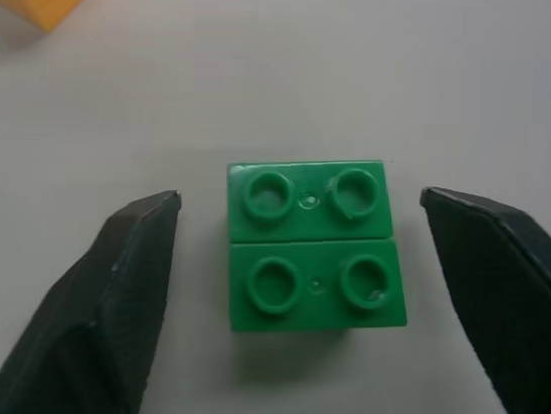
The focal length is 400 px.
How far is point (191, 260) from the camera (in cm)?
10.1
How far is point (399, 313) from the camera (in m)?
0.082
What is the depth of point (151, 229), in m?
0.080
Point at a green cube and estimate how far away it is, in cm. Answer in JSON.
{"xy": [315, 247], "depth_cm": 8.6}
